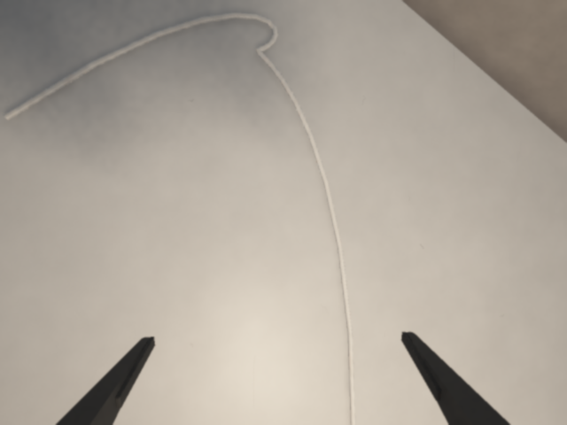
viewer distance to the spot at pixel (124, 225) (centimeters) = 27
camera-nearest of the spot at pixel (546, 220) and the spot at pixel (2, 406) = spot at pixel (2, 406)
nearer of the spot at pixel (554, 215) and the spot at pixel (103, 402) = spot at pixel (103, 402)
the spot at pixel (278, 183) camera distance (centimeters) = 30
